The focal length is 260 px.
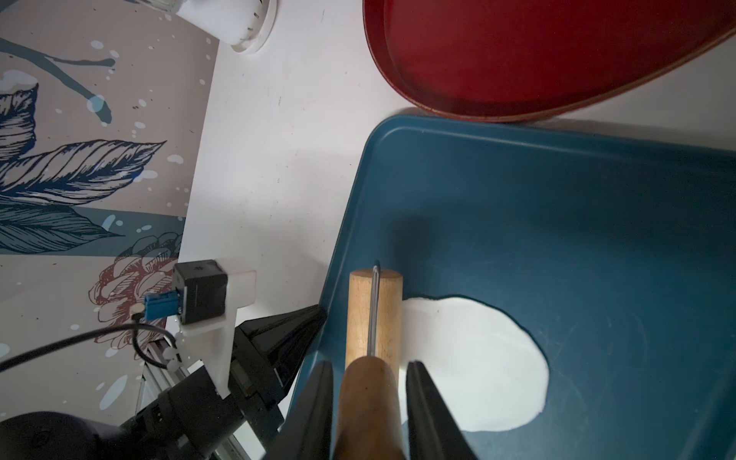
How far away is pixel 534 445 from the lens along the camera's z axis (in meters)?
0.17

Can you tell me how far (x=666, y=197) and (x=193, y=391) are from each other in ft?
1.12

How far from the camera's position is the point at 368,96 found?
0.917ft

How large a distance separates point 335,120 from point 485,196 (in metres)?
0.19

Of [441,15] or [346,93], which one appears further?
[346,93]

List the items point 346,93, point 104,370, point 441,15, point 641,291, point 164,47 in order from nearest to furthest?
point 641,291, point 441,15, point 346,93, point 164,47, point 104,370

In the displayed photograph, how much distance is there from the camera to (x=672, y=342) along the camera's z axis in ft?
0.46

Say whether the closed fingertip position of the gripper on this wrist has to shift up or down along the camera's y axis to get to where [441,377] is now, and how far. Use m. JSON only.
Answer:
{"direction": "down", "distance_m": 0.061}

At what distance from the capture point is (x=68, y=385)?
0.48 metres

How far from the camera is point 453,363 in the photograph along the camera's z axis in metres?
0.20

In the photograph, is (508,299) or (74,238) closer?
(508,299)

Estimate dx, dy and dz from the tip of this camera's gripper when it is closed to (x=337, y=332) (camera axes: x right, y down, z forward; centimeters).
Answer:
(-3.4, 5.3, 17.7)

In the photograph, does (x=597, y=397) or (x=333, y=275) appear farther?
(x=333, y=275)

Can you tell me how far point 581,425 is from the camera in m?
0.16

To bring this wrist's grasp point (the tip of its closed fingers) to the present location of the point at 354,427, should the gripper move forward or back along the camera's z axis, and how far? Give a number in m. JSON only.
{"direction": "back", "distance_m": 0.029}

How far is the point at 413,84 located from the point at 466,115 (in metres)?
0.07

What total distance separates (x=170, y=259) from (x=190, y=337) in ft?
1.66

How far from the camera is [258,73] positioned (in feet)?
1.34

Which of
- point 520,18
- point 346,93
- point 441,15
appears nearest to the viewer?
point 520,18

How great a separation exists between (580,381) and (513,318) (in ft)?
0.15

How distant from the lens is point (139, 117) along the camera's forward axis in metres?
0.48

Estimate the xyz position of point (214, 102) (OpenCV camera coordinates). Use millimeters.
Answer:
(-292, -220, 486)

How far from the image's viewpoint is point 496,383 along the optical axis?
18.4 cm

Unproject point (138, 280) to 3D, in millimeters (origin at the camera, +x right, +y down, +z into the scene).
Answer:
(-478, 104, 533)

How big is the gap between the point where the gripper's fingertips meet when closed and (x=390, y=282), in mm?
78

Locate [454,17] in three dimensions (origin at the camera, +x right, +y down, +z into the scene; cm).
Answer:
(7.6, -17.3, 22.8)

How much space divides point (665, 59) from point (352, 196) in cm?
23.0
